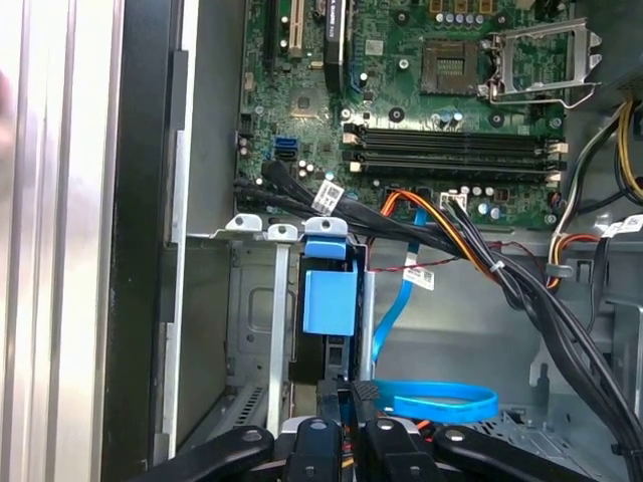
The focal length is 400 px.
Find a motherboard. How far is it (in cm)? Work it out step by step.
Location: (365, 92)
Edge pixels: (241, 103), (563, 115)
Apparent size = √((563 - 241)² + (115 - 103)²) = 322 px
True size ≈ 24.3 cm
Distance from the camera = focal length · true size / apparent size = 400 · 24.3 / 322 = 30.2 cm
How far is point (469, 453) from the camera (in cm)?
10.2
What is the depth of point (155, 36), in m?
0.151
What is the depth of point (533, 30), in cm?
28.6
